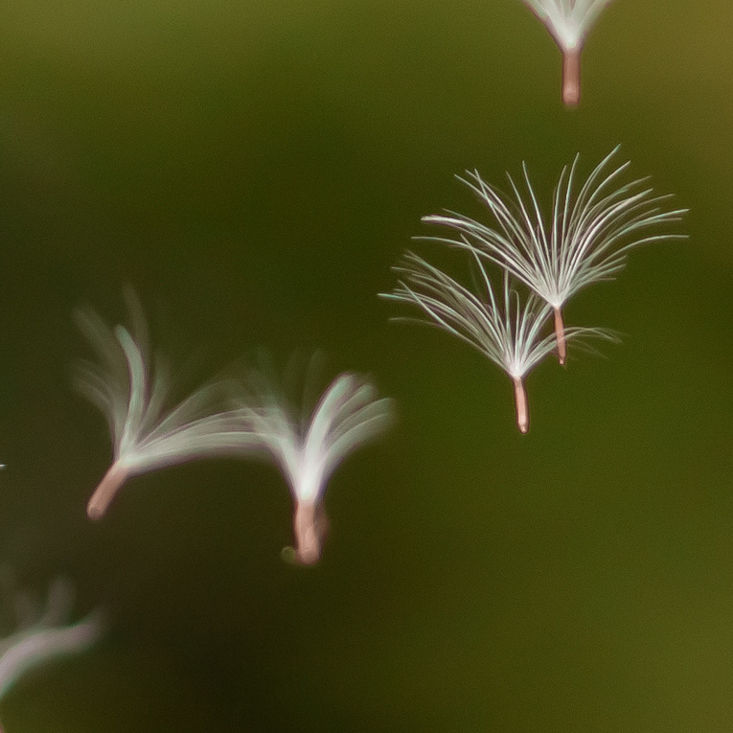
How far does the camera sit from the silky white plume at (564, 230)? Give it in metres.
It's about 0.065 metres away.
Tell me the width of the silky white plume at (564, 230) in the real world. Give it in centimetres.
roughly 1.1 centimetres
